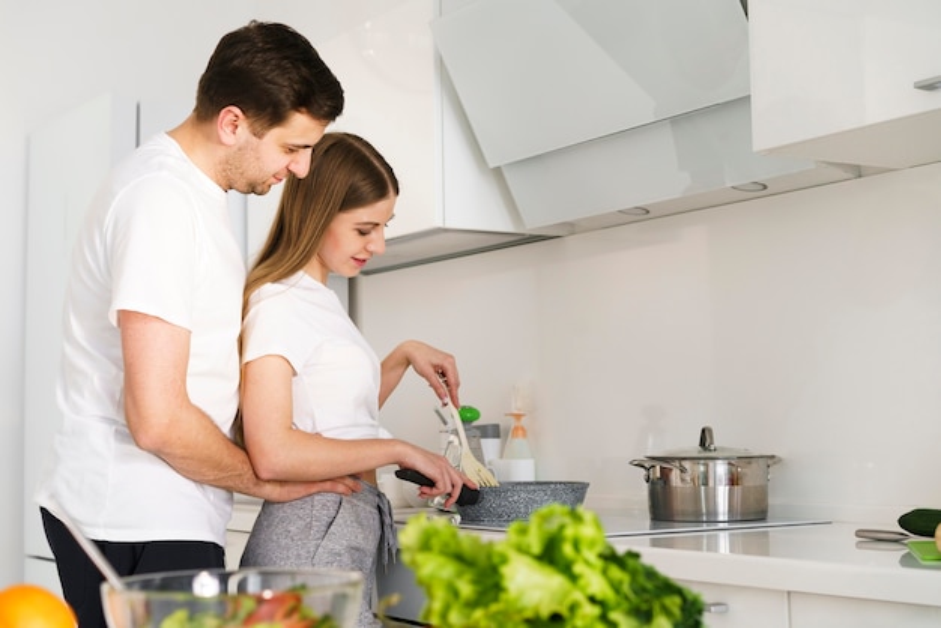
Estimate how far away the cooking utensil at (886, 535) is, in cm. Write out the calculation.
Opposite edges: (854, 533), (910, 538)
Real size: about 8.0 cm
Size in the image = sqrt((910 - 854)^2 + (538 - 533)^2) = 56 px
Focal length: about 1190 px
Depth = focal length * real size / size in the image = 1190 * 8.0 / 56 = 170.0 cm
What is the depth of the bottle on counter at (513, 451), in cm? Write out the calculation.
Opposite edges: (515, 411), (514, 481)
Real size: about 15.4 cm
Size in the image = sqrt((515 - 514)^2 + (481 - 411)^2) = 70 px
Depth = focal length * real size / size in the image = 1190 * 15.4 / 70 = 261.8 cm
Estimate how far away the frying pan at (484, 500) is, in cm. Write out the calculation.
Opposite edges: (395, 475), (588, 488)
Real size: about 33.4 cm
Size in the image = sqrt((588 - 395)^2 + (488 - 475)^2) = 193 px
Depth = focal length * real size / size in the image = 1190 * 33.4 / 193 = 205.9 cm
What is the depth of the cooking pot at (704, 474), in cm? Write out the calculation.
Opposite edges: (629, 462), (778, 462)
Real size: about 25.5 cm
Size in the image = 778 - 629 = 149 px
Depth = focal length * real size / size in the image = 1190 * 25.5 / 149 = 203.7 cm
